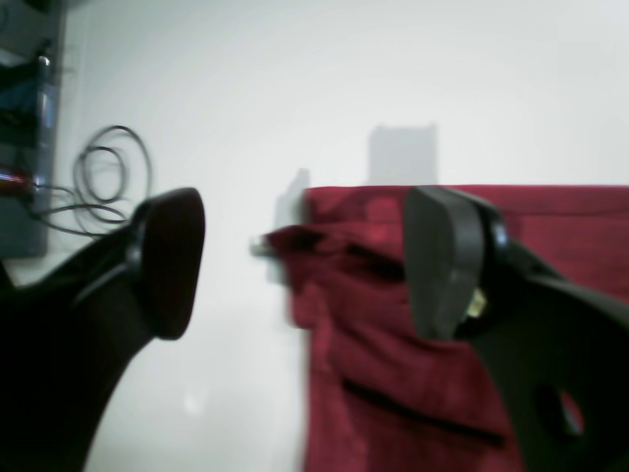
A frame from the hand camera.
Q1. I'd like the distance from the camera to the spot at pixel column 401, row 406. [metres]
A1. 0.208 m

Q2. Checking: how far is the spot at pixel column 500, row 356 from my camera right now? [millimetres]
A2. 79 mm

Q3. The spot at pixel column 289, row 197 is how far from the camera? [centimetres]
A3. 25.9 cm

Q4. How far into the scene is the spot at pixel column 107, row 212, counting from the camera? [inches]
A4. 14.0 in

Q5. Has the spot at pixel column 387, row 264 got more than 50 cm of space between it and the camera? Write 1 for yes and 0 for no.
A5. 0

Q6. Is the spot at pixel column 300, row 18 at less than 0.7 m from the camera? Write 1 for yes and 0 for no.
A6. 1

